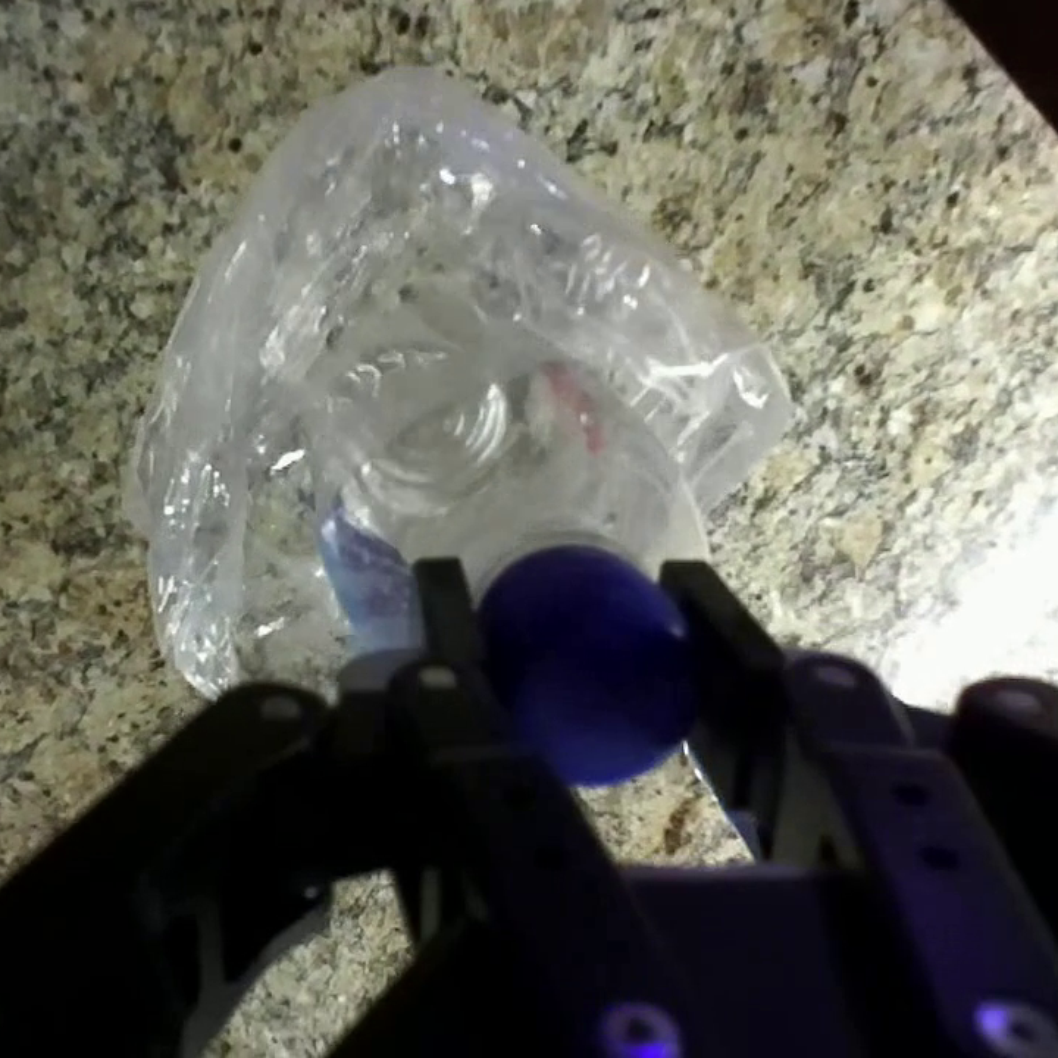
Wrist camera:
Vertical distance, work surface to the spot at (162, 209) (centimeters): 0.0
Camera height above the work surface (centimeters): 41.7
